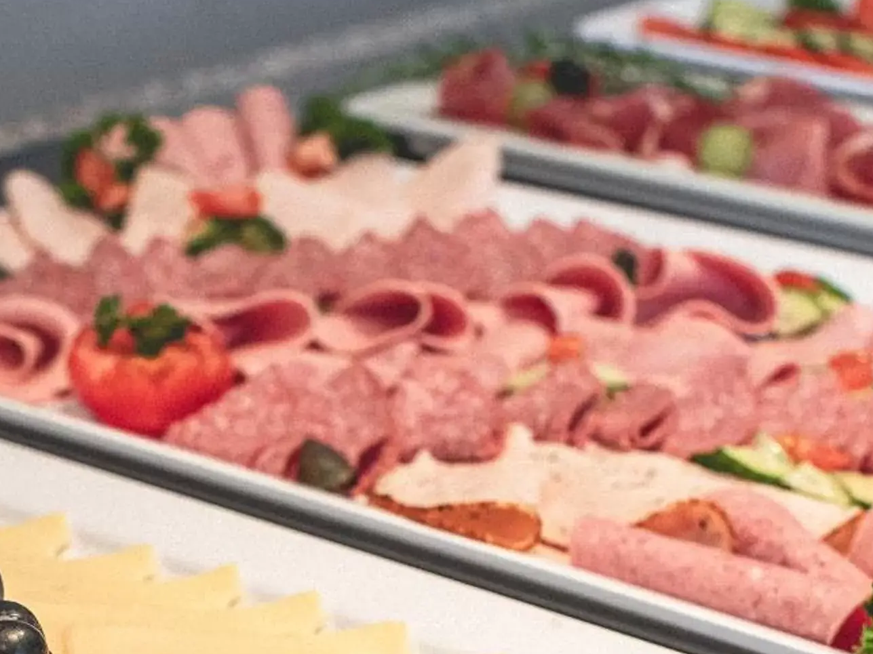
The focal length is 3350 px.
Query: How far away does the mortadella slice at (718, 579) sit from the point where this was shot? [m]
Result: 0.760 m
